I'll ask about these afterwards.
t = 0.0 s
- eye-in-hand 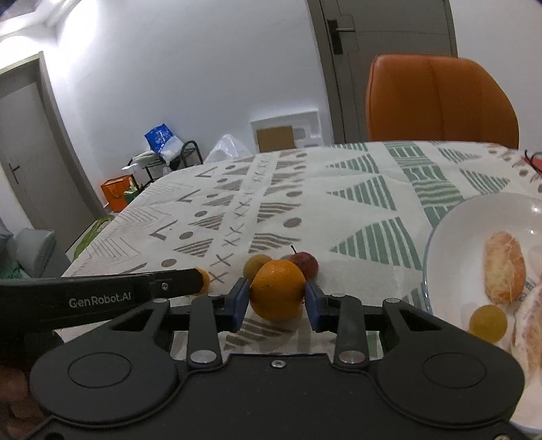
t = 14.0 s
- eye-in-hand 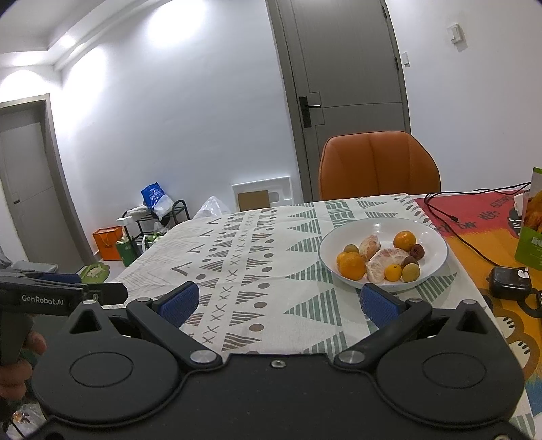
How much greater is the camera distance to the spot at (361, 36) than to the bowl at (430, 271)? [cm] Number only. 110.5
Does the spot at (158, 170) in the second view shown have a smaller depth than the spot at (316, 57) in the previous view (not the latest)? Nope.
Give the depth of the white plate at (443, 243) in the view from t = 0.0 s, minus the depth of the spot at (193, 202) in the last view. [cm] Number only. -193.4
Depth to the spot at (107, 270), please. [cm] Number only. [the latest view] 209.9
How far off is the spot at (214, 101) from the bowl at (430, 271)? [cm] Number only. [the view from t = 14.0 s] 188.2
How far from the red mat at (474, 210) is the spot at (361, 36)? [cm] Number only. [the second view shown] 163.1
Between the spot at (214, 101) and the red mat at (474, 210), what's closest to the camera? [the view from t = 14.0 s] red mat at (474, 210)
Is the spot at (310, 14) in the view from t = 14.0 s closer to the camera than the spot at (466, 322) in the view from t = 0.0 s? Nope.
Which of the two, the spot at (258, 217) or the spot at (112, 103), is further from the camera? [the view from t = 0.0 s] spot at (112, 103)
